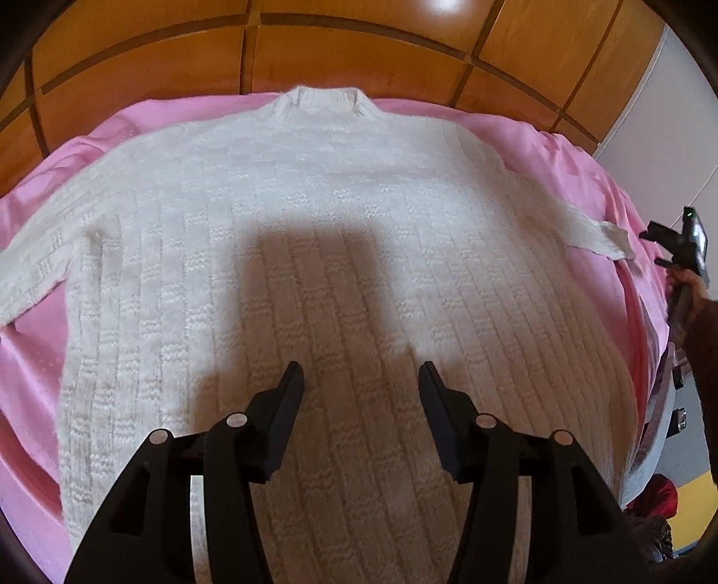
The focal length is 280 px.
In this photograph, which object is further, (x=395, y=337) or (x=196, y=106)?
(x=196, y=106)

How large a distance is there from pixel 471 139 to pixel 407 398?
1.083ft

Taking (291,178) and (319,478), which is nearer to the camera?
(319,478)

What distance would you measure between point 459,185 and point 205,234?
23.0 cm

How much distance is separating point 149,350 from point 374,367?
0.124 meters

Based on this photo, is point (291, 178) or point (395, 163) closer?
point (291, 178)

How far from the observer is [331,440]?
115 mm

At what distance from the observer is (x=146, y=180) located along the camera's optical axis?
16.1 cm

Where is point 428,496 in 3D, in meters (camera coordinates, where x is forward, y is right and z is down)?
(0.108, 0.034, 0.099)

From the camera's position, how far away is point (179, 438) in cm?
6.7

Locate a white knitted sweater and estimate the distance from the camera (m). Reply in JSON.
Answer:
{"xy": [314, 216], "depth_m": 0.179}

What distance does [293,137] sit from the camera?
21.3cm

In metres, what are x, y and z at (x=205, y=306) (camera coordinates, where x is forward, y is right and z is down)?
(0.133, -0.084, 0.004)

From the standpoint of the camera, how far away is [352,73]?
327mm

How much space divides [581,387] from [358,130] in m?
0.320

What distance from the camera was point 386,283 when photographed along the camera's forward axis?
0.552 ft

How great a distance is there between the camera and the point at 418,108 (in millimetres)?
357

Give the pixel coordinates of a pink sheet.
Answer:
[36,351]

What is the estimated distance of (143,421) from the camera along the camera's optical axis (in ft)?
0.309
